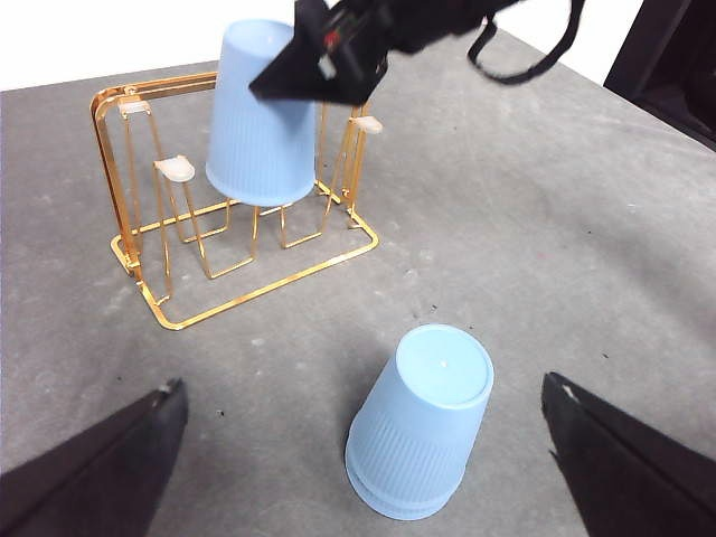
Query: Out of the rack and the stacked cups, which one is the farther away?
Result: The rack.
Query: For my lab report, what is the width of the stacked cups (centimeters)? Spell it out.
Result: Seven centimetres.
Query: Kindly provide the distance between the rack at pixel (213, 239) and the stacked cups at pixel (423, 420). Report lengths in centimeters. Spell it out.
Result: Thirty-one centimetres.
